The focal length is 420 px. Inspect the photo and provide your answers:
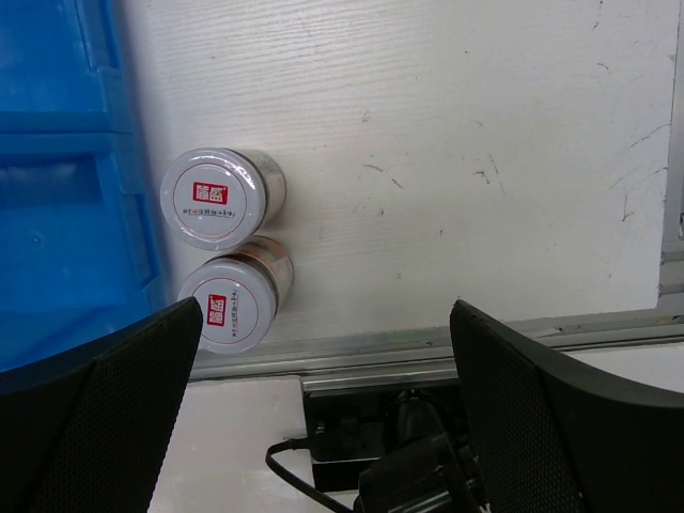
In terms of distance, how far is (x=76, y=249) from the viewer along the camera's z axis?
35.3 centimetres

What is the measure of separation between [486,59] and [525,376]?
0.960 feet

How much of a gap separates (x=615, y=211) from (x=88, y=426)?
0.38m

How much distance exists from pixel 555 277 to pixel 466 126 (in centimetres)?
14.7

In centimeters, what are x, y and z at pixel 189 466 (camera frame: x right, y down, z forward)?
(-14.8, 19.7, 40.2)

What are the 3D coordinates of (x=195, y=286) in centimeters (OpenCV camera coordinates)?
(-9.2, 1.5, 26.1)

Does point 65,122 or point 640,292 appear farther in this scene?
point 640,292

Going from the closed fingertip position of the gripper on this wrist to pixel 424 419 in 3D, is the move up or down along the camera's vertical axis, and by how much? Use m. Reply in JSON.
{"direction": "down", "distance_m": 0.106}

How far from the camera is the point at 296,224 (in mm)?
345

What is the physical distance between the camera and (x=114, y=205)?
0.29 m

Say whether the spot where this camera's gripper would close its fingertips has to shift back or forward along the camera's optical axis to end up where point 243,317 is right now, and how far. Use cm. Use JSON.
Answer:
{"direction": "forward", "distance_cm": 11.5}

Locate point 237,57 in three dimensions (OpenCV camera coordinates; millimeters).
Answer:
(-79, -156, 314)

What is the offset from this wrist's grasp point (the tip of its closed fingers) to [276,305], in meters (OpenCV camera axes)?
(-0.037, 0.011, 0.128)

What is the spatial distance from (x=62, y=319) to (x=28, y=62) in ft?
0.66

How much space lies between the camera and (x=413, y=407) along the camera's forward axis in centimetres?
34.7

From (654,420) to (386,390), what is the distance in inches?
13.28

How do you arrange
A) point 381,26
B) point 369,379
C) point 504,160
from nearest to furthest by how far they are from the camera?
point 381,26 → point 504,160 → point 369,379

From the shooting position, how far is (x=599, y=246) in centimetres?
34.3

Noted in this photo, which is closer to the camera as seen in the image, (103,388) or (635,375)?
(103,388)

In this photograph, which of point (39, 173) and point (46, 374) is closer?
point (46, 374)

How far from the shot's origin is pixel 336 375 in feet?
1.25

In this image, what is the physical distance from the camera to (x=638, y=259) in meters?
0.34

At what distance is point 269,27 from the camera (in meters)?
0.31

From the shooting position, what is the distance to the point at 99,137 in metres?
0.27

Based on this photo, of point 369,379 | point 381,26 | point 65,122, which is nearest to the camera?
point 65,122

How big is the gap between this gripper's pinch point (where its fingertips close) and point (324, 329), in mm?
223

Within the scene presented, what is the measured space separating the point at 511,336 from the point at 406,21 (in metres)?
0.28
